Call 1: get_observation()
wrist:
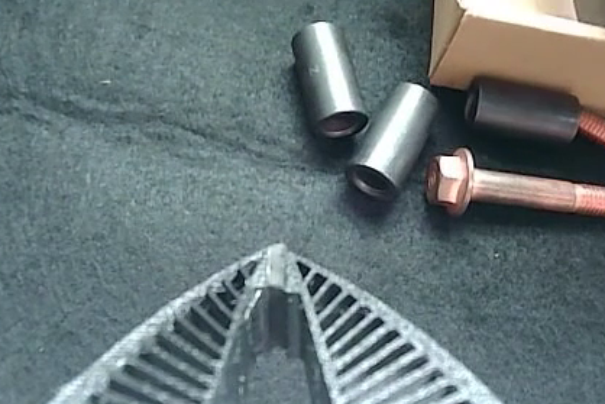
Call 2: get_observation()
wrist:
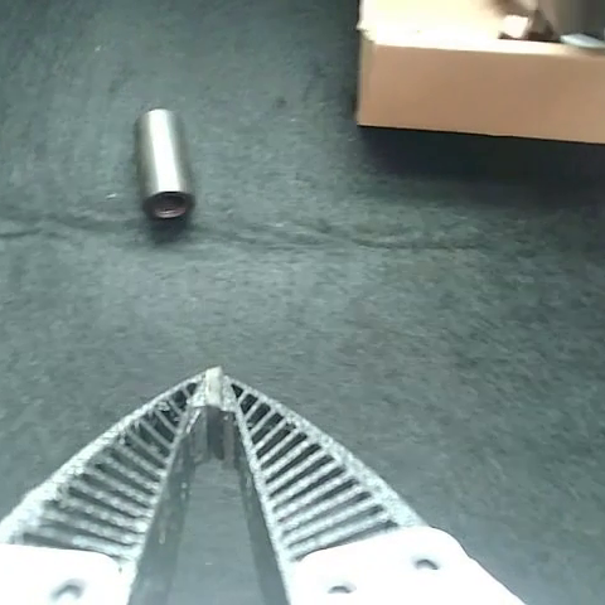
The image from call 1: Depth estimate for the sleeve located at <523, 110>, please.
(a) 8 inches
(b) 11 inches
a
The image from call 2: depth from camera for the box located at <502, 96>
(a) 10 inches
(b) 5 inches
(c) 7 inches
c
